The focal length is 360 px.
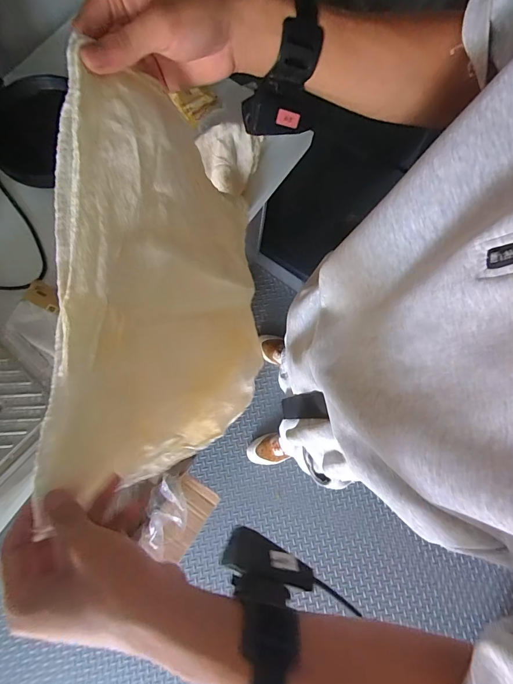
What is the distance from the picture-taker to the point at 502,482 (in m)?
0.19

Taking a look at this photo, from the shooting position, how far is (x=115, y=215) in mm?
279

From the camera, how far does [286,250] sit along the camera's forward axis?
1455 mm

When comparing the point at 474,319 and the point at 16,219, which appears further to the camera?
the point at 16,219

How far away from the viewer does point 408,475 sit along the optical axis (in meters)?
0.26

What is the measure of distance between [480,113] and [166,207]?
247mm

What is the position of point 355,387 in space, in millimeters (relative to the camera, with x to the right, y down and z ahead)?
(91, 42, 333)

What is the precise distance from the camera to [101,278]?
0.28 metres

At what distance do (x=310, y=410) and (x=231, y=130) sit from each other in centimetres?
52.3

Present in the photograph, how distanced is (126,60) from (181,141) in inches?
3.18

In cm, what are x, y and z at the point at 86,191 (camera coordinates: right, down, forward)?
(-12.3, -10.8, 25.9)

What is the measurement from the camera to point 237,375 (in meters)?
0.51

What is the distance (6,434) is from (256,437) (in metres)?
0.89

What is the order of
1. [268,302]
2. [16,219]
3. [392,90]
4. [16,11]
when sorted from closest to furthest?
[392,90]
[16,219]
[16,11]
[268,302]

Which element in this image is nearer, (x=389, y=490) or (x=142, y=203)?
(x=142, y=203)

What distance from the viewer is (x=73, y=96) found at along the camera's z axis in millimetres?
242

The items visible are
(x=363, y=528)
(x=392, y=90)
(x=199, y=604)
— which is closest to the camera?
(x=199, y=604)

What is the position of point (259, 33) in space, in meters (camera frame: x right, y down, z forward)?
(0.003, -0.252, 0.294)

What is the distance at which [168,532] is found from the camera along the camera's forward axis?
1.03m

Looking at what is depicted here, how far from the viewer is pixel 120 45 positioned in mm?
249

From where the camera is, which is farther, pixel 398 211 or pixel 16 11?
pixel 16 11

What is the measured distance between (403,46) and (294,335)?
334mm

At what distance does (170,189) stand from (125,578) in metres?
0.30
